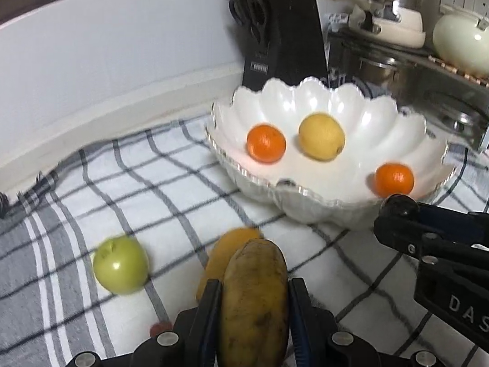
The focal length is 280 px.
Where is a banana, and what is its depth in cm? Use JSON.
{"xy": [253, 316], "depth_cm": 9.2}
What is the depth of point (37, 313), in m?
0.194
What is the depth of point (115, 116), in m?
0.400
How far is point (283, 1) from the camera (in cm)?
34.0
